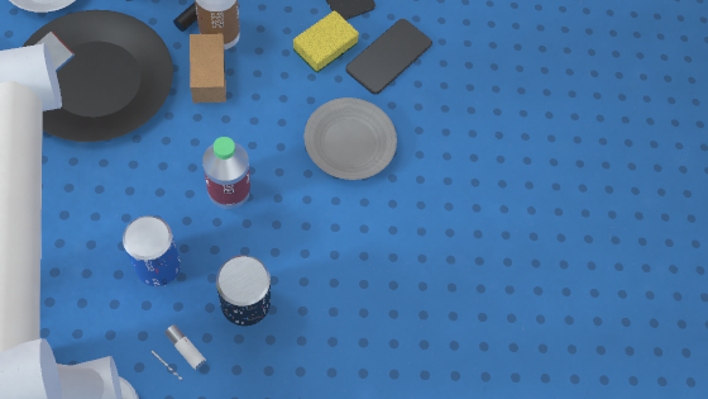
The distance from the camera to the spot at pixel 186,165 is 4.2 feet.
Between the sponge at 325,41 and the plate at 106,75, the distance is 1.2 feet.
Out of the plate at 106,75 and the can at 244,290, closest to the camera is the can.
The actual distance between the can at 244,290 and the spot at pixel 186,165 is close to 0.9 feet.
The sponge at 325,41 appears at a camera distance of 4.5 feet.
The z-distance from the camera to the spot at pixel 628,364 is 4.0 feet.
The camera's distance to the spot at pixel 85,129 comes out to 4.2 feet.
Looking through the camera, the spot at pixel 250,313 is about 3.7 feet away.
